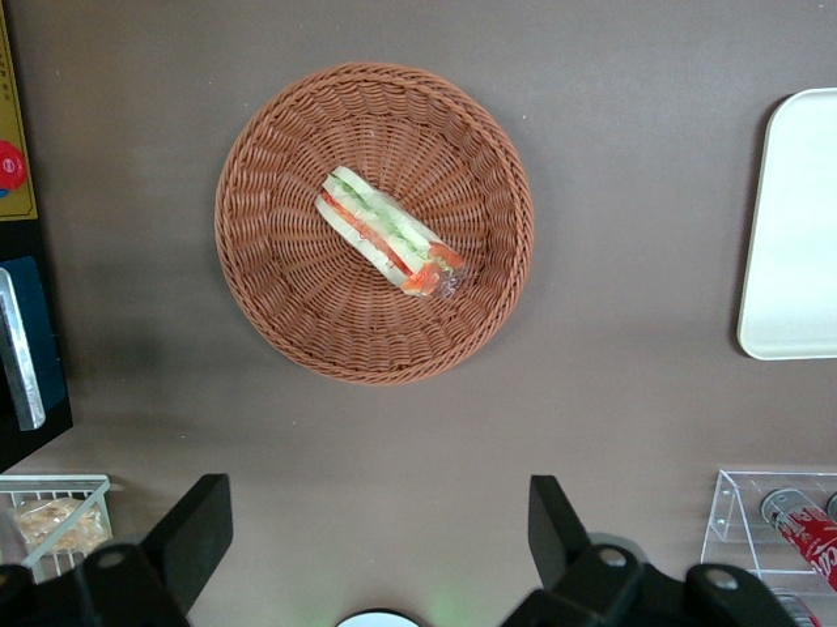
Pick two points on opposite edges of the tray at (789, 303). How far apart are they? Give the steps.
Actual size ≈ 25.9 cm
Opposite edges: (787, 99), (787, 358)
Size in pixels = 358 − 99 = 259 px
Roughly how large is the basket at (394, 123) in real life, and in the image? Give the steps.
Actual size ≈ 29.1 cm
Opposite edges: (374, 64), (374, 383)
Size in pixels = 383 − 64 = 319 px
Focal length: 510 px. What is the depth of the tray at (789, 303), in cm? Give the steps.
Distance from the camera = focal length × actual size / size in pixels = 510 × 25.9 / 259 = 51.0 cm
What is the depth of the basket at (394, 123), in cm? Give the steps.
Distance from the camera = focal length × actual size / size in pixels = 510 × 29.1 / 319 = 46.5 cm
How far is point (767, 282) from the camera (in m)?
0.513
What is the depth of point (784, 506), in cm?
58.6
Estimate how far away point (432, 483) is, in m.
0.600
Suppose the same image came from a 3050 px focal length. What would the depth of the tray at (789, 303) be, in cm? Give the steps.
Distance from the camera = focal length × actual size / size in pixels = 3050 × 25.9 / 259 = 305.0 cm
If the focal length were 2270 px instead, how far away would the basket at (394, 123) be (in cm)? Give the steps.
Distance from the camera = focal length × actual size / size in pixels = 2270 × 29.1 / 319 = 207.1 cm
